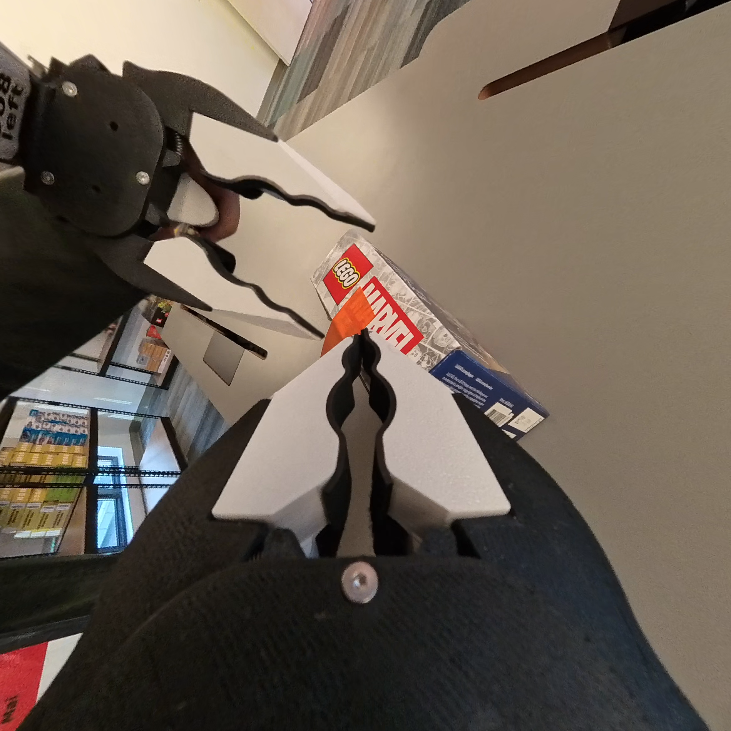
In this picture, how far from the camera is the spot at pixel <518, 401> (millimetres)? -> about 175 millimetres
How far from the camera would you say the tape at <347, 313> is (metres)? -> about 0.169 metres
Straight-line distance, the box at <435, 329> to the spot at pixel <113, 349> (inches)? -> about 162.5 inches
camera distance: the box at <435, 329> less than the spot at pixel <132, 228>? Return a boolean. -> true
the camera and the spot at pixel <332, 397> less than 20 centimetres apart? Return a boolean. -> true
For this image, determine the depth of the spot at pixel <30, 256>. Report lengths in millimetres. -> about 208 millimetres
